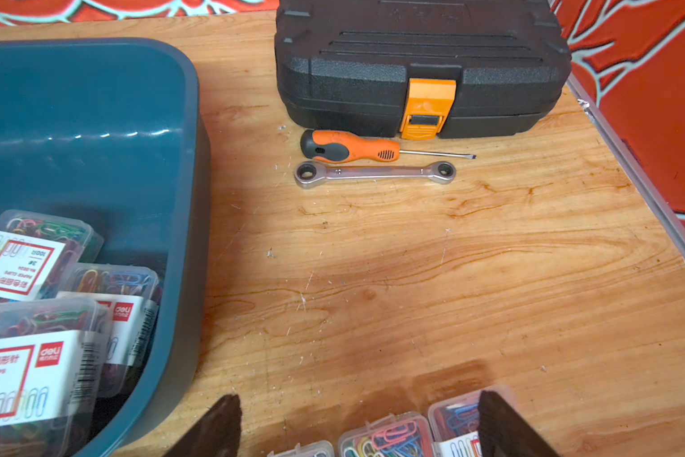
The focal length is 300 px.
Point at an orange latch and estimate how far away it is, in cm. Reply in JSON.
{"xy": [430, 96], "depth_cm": 23.4}
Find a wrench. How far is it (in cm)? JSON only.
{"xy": [375, 171], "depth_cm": 26.1}
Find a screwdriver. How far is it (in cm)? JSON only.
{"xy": [348, 145], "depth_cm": 24.9}
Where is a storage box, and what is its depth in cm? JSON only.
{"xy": [79, 115], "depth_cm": 23.6}
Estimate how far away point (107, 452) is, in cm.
11.2
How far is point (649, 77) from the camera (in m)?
0.331
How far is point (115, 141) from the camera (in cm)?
25.1
